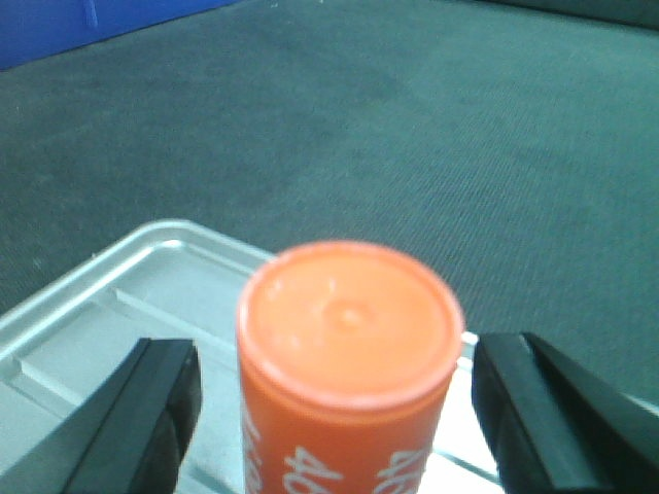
- What's the depth to the surface at (645,183)?
- 325 mm.
- Can you tell how far the surface at (46,454) is from the camera?
- 74 mm.
- Tell me the distance between the camera and the surface at (309,192).
- 290 mm.
- Quick one: the surface at (621,86) nearer the lens than the surface at (104,353)?
- No.
- Can you tell how much farther the camera is from the surface at (19,124) than from the surface at (170,287)?
- 116 mm.
- The surface at (309,192) to the surface at (104,353), how far?
- 140 mm.
- How much distance lies between the surface at (621,86) and the surface at (645,183), point to point?
- 196 mm.
